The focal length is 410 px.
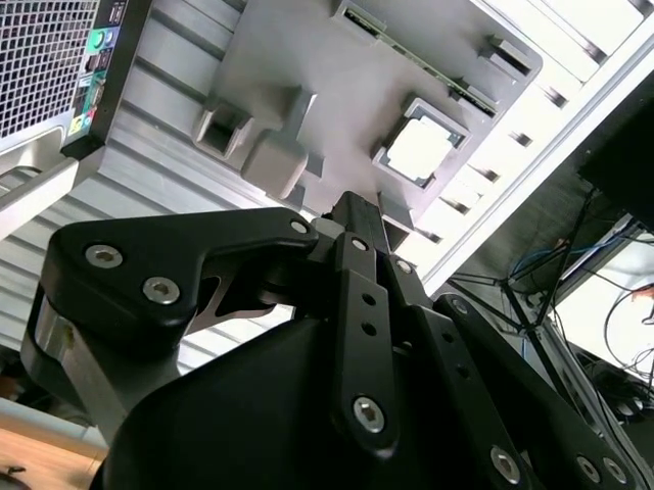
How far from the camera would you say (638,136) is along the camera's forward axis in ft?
3.564

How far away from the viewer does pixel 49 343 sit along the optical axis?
79mm

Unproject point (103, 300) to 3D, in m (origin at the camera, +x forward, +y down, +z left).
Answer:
(0.067, 0.010, 0.037)

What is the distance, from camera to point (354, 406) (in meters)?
0.064

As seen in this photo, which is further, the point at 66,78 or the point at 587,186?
the point at 587,186

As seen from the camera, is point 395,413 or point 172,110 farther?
point 172,110

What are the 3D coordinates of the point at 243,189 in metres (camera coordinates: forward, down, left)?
(0.383, -0.051, 0.077)

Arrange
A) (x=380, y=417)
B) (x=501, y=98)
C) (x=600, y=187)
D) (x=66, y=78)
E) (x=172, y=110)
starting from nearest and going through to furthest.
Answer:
(x=380, y=417), (x=66, y=78), (x=501, y=98), (x=172, y=110), (x=600, y=187)

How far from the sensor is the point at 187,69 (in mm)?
329

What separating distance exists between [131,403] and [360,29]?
0.286 m

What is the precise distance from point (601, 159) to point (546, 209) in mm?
214

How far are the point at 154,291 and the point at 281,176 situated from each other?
15.2 centimetres

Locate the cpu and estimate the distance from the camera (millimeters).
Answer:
[421,148], 334 millimeters

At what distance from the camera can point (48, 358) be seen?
0.081 meters

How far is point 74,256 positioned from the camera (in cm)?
7.1

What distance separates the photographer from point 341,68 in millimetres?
318

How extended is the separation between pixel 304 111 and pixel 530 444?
0.791ft

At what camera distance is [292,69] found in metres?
0.321
